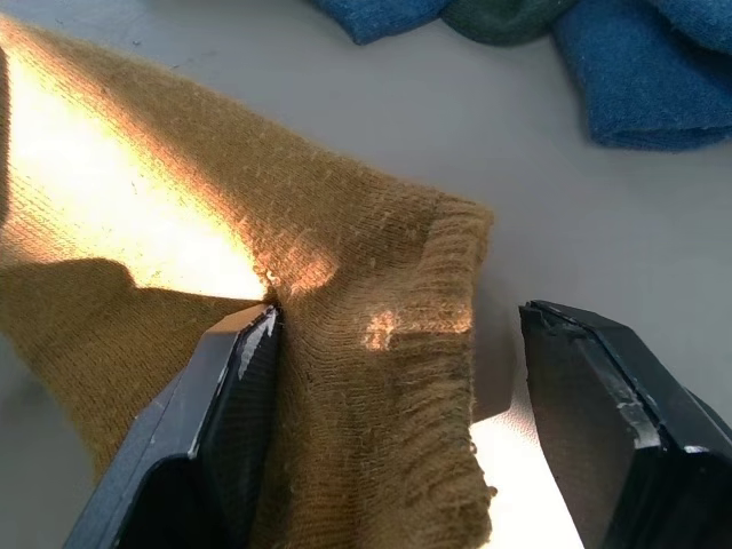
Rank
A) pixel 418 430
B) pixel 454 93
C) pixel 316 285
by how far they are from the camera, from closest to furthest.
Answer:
pixel 418 430, pixel 316 285, pixel 454 93

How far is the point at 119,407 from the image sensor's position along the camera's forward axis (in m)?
0.09

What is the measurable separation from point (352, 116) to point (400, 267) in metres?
0.06

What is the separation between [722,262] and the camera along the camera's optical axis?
115 mm

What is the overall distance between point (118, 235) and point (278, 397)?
0.06 m

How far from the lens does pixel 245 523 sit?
69 mm

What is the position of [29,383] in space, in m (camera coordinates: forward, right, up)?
(0.098, -0.073, -0.024)

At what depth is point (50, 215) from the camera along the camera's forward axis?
10.9 centimetres

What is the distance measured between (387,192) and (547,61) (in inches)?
3.70

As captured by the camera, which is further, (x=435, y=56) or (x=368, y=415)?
(x=435, y=56)

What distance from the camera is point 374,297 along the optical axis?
90 millimetres

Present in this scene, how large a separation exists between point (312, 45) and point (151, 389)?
12.5cm

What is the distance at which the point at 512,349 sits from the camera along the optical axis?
0.315 ft

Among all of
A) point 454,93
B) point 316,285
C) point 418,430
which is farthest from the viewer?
point 454,93

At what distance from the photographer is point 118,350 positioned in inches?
3.80

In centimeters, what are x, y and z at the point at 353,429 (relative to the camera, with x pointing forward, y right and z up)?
(8.1, -0.1, -2.8)

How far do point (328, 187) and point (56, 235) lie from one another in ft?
0.22

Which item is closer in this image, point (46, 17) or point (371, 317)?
point (371, 317)

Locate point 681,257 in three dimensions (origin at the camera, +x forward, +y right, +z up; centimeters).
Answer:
(11.5, 8.3, 0.4)

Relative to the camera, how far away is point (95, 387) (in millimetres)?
92

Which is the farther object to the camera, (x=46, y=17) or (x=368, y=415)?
(x=46, y=17)

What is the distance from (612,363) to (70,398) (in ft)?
0.33

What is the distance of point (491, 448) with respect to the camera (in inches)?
3.37
